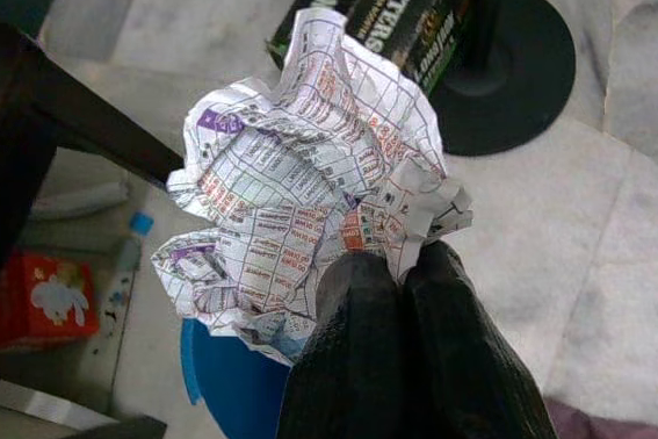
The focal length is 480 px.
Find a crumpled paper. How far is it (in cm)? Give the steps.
Location: (309, 181)
Edges: (166, 290), (419, 89)
Apparent size = sqrt((419 - 166)^2 + (290 - 89)^2) = 323 px
Physical size: about 8.0 cm
Depth = focal length * physical size / apparent size = 480 * 8.0 / 323 = 11.9 cm
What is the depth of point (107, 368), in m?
0.72
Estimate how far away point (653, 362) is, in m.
0.59
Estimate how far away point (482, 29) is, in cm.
57.5
